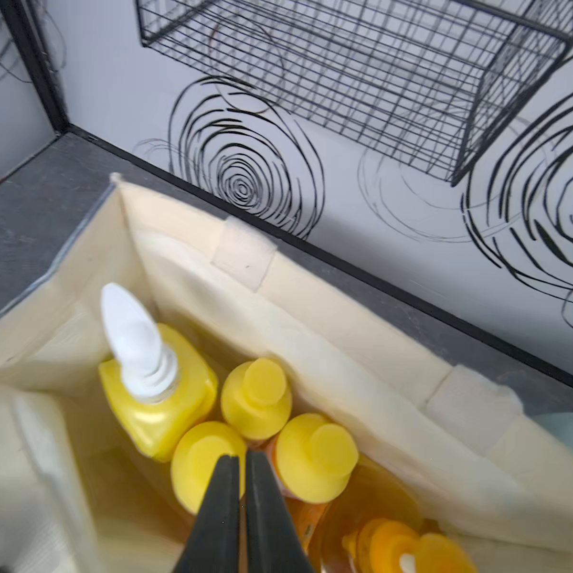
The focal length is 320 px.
In the wrist view, how should the gripper be shifted to sit in line with the bag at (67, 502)?
(A) 94 millimetres to the right, 87 millimetres down
(B) 94 millimetres to the left, 87 millimetres up
(C) 94 millimetres to the right, 87 millimetres up
(D) 94 millimetres to the left, 87 millimetres down
(D)
So is the yellow cap at (315, 446) left of the fingers, or right of them?
(A) left
(B) right
(B)
How far laterally do the gripper fingers have to travel to be aligned with the small yellow bottle at (255, 388) in mm?
8 millimetres to the right.
